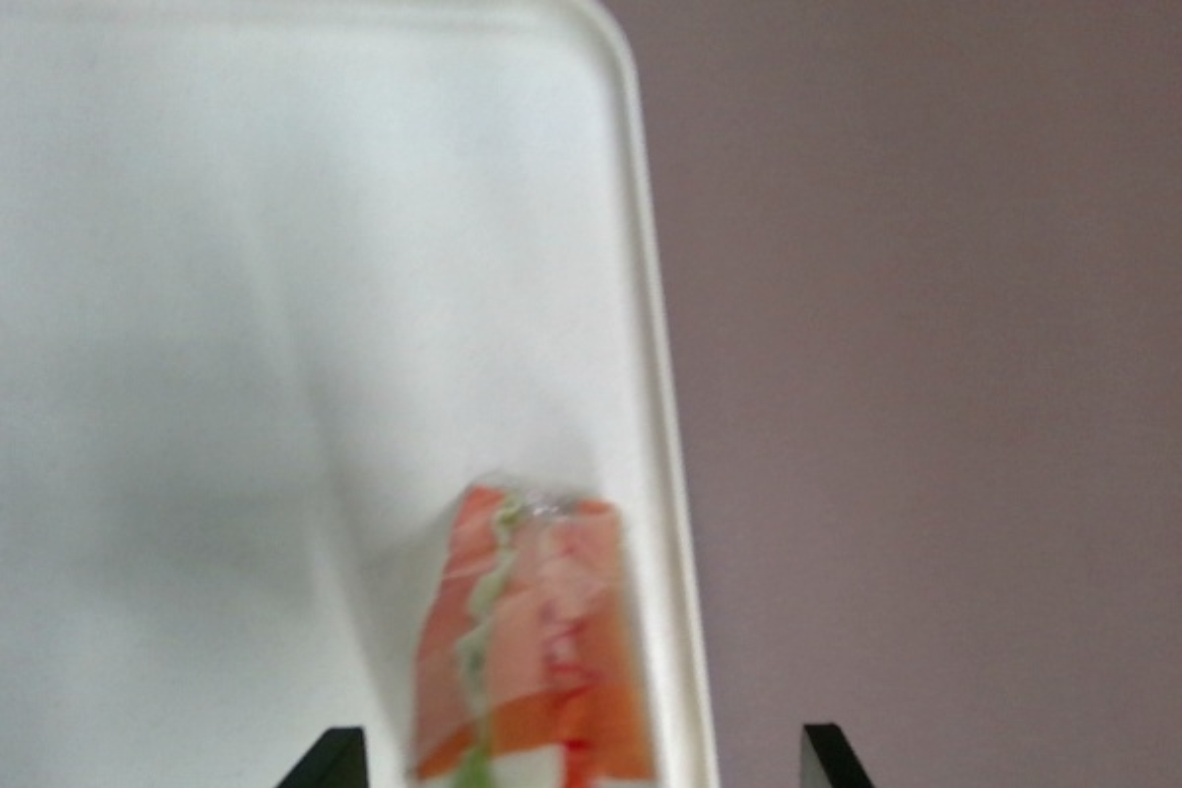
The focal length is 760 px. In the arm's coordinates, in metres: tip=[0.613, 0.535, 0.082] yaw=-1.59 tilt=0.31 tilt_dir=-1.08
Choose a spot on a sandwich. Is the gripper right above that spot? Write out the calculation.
Sandwich: at (532, 692)
Going straight down, the gripper lands at: (565, 695)
Error right in the picture ≈ -0.007 m
Error up in the picture ≈ 0.001 m
Picture right, in the arm's axes = (cos(yaw), sin(yaw)) = (cos(-1.59), sin(-1.59)) = (-0.019, -1.000)
Picture up, in the arm's axes = (-sin(yaw), cos(yaw)) = (1.000, -0.019)
Move = error right * picture right + error up * picture up = -0.007 * (-0.019, -1.000) + 0.001 * (1.000, -0.019) = (0.001, 0.007) m
New position = tip + move = (0.613, 0.535) + (0.001, 0.007) = (0.614, 0.542) m
Length of the move = sqrt(0.001^2 + 0.007^2) = 0.007 m
Lined up (within 0.02 m)? 0.007 < 0.02, so yes
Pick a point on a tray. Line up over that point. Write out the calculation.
Tray: at (237, 393)
Going straight down, the gripper lands at: (565, 695)
Error right in the picture ≈ -0.085 m
Error up in the picture ≈ 0.080 m
Picture right, in the arm's axes = (cos(yaw), sin(yaw)) = (cos(-1.59), sin(-1.59)) = (-0.019, -1.000)
Picture up, in the arm's axes = (-sin(yaw), cos(yaw)) = (1.000, -0.019)
Move = error right * picture right + error up * picture up = -0.085 * (-0.019, -1.000) + 0.080 * (1.000, -0.019) = (0.082, 0.083) m
New position = tip + move = (0.613, 0.535) + (0.082, 0.083) = (0.695, 0.618) m
Length of the move = sqrt(0.082^2 + 0.083^2) = 0.117 m
Lined up to begin with (within 0.02 m)? 0.117 >= 0.02, so no
